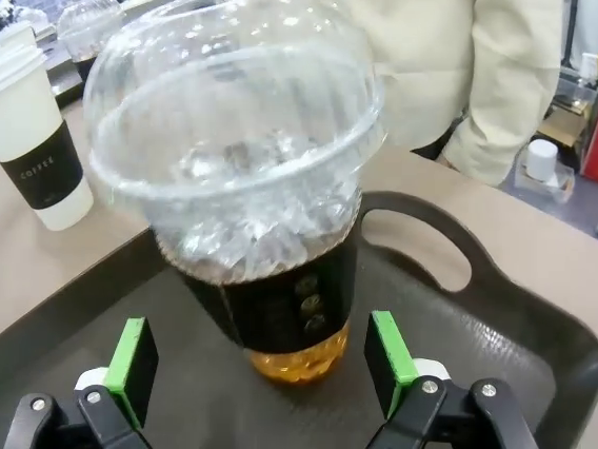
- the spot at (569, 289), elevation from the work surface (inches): 0.0
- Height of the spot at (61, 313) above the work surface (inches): 0.7
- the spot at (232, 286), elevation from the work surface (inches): 4.4
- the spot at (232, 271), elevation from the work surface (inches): 4.6
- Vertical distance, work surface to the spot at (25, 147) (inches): 3.7
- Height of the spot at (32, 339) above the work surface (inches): 0.7
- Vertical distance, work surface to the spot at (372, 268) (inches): 0.0
